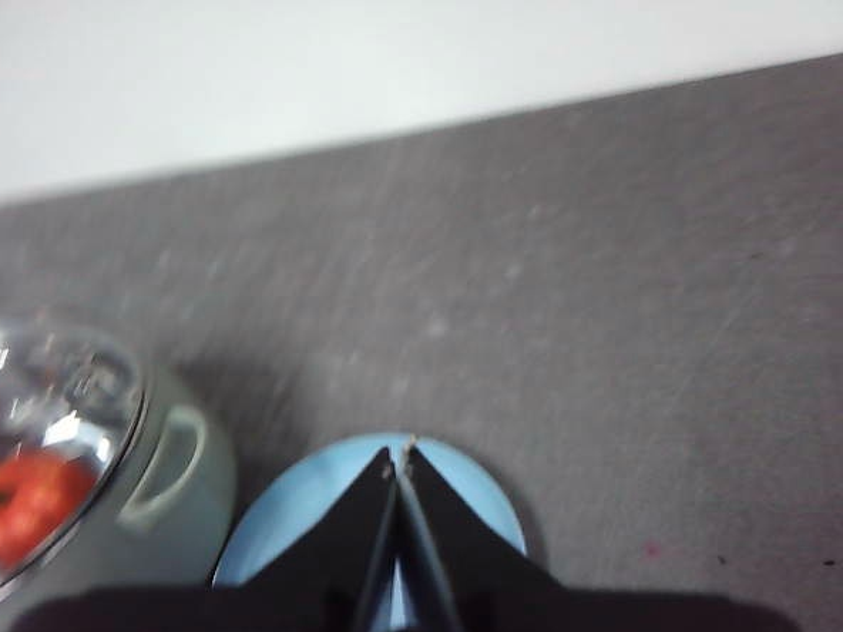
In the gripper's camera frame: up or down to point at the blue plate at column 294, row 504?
Down.
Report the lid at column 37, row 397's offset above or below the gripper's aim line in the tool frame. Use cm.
14.1 cm down.
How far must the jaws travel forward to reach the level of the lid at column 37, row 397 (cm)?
Approx. 31.6 cm.
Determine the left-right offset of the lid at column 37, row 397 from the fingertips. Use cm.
26.7 cm to the left.
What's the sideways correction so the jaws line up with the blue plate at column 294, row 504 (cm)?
7.3 cm to the left.
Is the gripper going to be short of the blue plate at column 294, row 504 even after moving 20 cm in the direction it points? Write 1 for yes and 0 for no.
1
